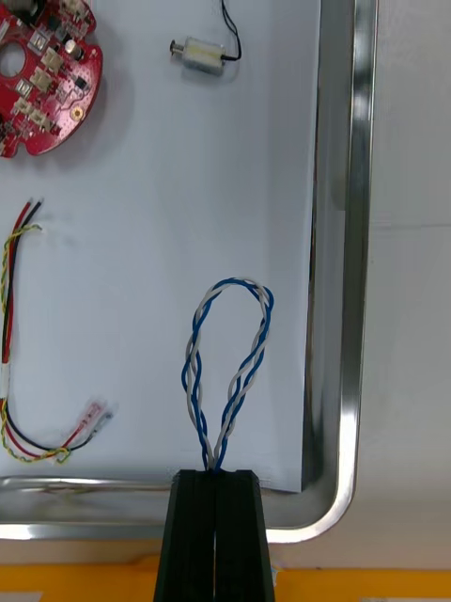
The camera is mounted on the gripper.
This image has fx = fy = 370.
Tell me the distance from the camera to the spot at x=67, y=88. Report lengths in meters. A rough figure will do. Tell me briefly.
Roughly 0.19 metres.
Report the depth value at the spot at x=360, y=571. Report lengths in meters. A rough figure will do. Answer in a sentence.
It's 0.25 metres away.
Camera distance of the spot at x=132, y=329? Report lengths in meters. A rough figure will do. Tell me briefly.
Looks like 0.23 metres.
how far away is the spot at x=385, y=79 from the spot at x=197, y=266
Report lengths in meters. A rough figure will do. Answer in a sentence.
It's about 0.14 metres.
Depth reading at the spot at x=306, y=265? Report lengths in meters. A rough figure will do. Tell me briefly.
About 0.21 metres.
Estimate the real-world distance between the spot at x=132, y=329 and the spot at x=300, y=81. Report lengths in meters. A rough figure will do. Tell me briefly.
0.17 metres or so.
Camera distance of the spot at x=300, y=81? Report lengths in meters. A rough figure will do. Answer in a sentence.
It's about 0.20 metres away.
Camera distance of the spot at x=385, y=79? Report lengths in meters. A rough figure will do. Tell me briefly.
About 0.20 metres from the camera.
